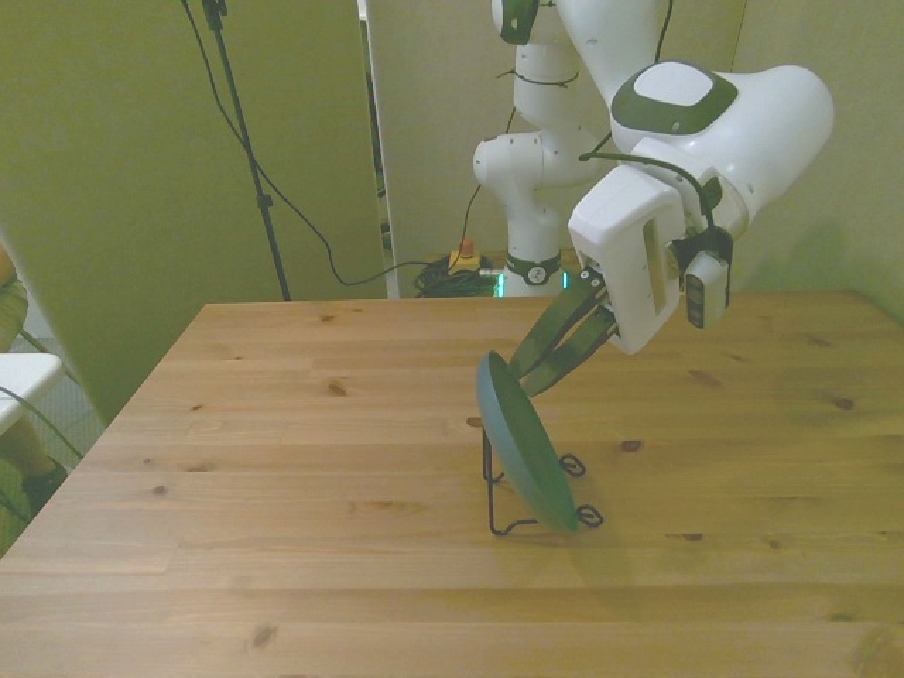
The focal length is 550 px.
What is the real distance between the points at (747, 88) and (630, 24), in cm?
21.2
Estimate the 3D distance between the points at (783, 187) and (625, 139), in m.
0.137
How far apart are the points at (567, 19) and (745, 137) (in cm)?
31.2
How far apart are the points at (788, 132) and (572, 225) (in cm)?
19.7
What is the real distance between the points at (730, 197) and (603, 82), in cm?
29.8
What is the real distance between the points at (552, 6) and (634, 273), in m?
0.504
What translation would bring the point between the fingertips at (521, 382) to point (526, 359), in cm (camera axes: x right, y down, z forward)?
0.1, -2.0, -1.9
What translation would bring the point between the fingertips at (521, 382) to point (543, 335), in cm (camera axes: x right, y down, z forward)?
1.5, -3.9, -2.0
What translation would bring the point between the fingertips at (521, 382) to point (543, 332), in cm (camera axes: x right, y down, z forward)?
1.5, -4.1, -1.9
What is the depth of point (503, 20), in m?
0.778
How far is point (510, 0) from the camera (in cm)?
75.0
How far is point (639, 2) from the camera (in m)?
0.597
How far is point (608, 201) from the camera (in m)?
0.387
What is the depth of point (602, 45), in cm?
62.5
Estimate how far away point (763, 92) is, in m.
0.445
